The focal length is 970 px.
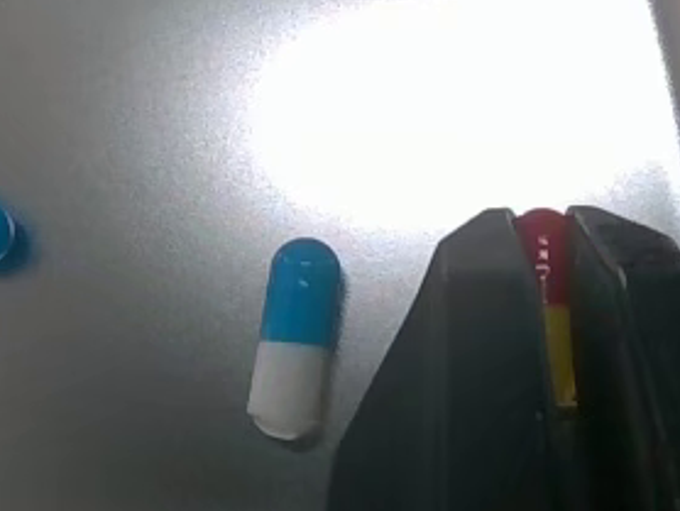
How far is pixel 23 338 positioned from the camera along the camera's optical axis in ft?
0.38

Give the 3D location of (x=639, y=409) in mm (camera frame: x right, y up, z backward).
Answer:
(21, -11, -67)

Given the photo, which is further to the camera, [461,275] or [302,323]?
[302,323]

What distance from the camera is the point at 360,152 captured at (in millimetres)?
113

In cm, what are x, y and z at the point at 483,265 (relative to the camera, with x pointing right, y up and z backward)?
(1.3, -0.1, -8.6)

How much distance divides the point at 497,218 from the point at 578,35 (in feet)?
0.10

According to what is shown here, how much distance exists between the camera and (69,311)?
11.5 cm

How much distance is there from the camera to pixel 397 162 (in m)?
0.11

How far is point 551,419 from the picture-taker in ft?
0.23

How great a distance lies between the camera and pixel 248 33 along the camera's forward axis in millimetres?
118

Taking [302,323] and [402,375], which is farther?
[302,323]

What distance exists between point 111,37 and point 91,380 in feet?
0.13

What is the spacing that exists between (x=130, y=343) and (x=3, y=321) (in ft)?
0.05

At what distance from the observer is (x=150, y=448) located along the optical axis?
0.366 feet

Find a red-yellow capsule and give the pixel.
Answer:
[554, 292]

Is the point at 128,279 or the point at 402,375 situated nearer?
the point at 402,375

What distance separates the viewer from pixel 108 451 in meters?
0.11

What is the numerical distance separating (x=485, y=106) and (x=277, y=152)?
0.99 inches
